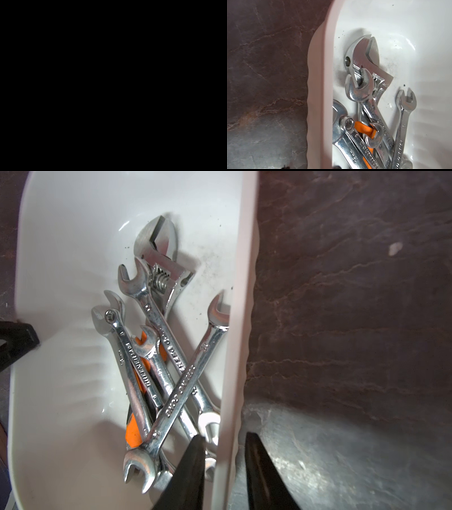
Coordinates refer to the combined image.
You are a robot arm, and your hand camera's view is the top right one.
**The spot at <438, 151> vs the spot at <338, 41>: is the first one farther from the camera?**
Yep.

**Which sits in front relative to the camera, the spot at <232, 79> or the spot at <298, 126>?**
The spot at <232, 79>.

**What's the length of the vector from the spot at <298, 126> to the adjustable wrench at <364, 54>, in centimetres?**
Approx. 9.1 centimeters.

**The adjustable wrench at <364, 54> and the spot at <232, 119>: which one is nearer to the camera?**
The spot at <232, 119>.

**How far back from the lens is the spot at <414, 82>, in centimetres?**
Approx. 21.0 centimeters.

**Check whether the distance from the camera to the spot at <417, 133> is below 16 centimeters.**
Nope.

**Q: distance between the spot at <417, 133> and the spot at <414, 82>, in centimetres?**
Approx. 5.9 centimeters.

**What's the 3D distance the spot at <232, 119> to the spot at <438, 151>, in centimetres?**
Approx. 21.6 centimeters.

